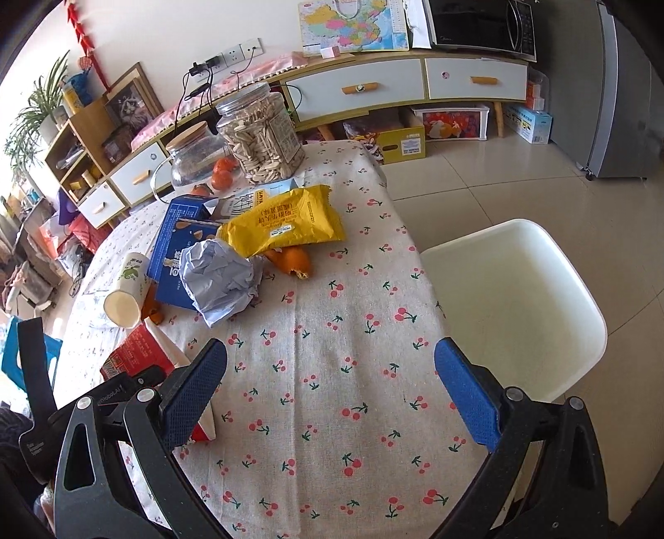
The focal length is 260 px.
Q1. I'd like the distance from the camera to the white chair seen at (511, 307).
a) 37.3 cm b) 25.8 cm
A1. a

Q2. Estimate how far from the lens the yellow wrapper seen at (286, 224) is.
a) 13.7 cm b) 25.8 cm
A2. b

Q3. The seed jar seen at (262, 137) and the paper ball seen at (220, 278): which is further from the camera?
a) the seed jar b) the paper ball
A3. a

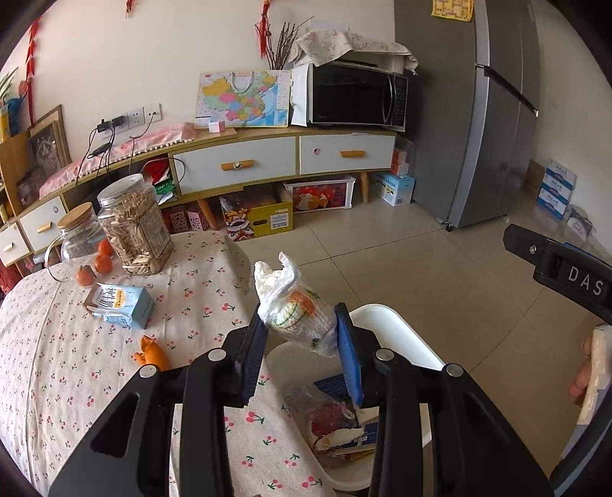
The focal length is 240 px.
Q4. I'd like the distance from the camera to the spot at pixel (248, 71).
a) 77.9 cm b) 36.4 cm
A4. a

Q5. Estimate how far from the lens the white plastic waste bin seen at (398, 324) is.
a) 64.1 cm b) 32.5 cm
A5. b

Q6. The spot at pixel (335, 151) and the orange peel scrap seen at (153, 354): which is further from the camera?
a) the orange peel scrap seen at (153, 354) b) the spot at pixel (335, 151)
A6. b

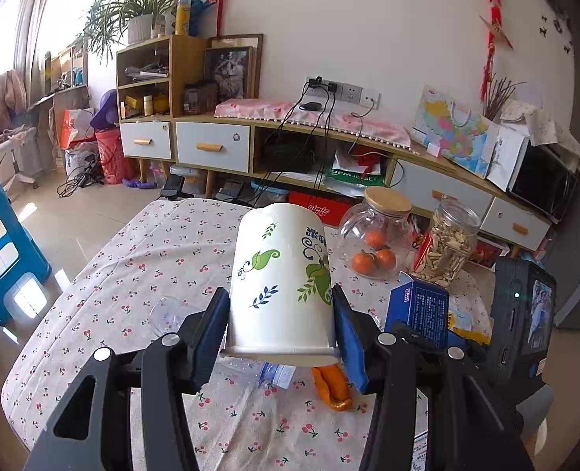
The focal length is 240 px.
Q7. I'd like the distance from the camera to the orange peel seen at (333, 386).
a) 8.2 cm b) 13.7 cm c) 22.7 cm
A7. c

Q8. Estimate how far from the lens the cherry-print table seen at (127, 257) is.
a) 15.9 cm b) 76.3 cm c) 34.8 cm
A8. c

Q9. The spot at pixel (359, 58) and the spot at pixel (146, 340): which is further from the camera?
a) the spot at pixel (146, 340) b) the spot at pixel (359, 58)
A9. b

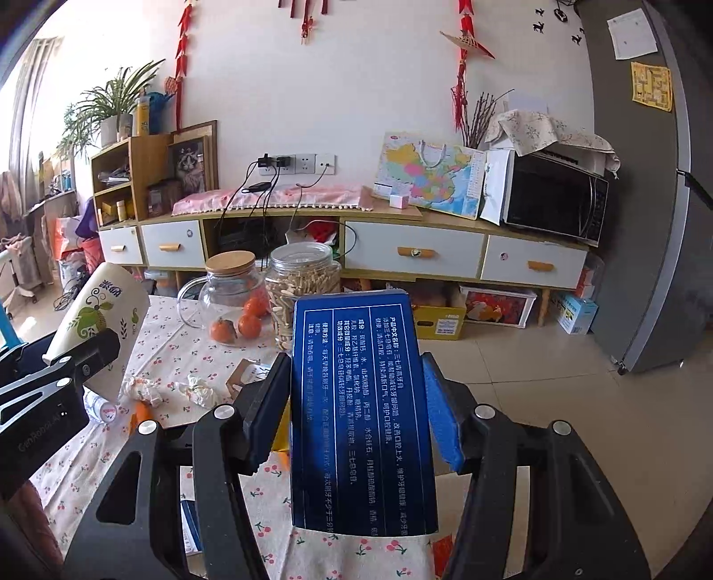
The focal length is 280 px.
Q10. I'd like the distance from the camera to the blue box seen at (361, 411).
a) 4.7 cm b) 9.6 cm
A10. b

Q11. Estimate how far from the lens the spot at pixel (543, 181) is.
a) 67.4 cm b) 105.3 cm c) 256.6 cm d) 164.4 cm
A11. a

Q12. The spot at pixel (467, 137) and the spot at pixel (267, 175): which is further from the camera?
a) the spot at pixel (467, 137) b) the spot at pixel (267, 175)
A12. b

